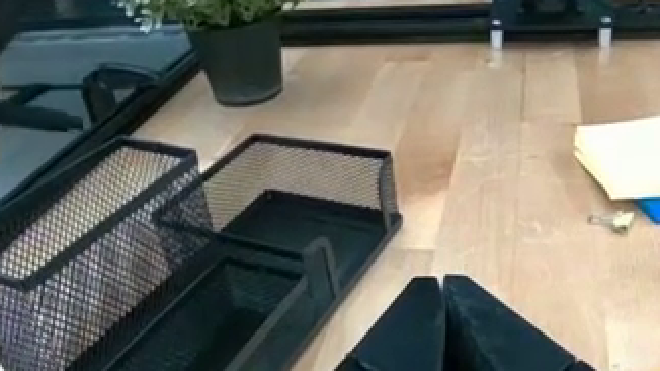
> Give me the depth of pixel <284, 317>. Use centimetres. No need to be exact. Number only.
31
> Which has the larger depth value, pixel <409, 217> or pixel <237, 3>?
pixel <237, 3>
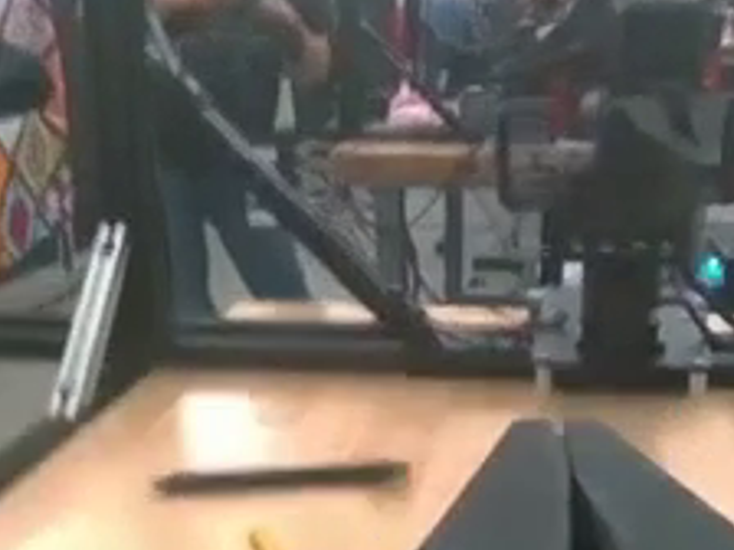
> Give me the depth of pixel <214, 338>. Use centimetres. No need to be exact. Number only.
83
> Which has the larger depth value, pixel <162, 198> or pixel <57, 492>?
pixel <162, 198>
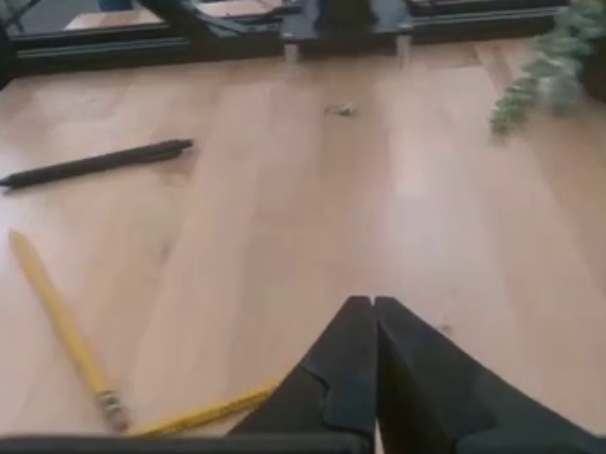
> Give me the depth of pixel <253, 405>. Use centimetres. No need to be exact. Number only.
25
> Which has the larger depth value, pixel <202, 113> or pixel <188, 45>?
pixel <188, 45>
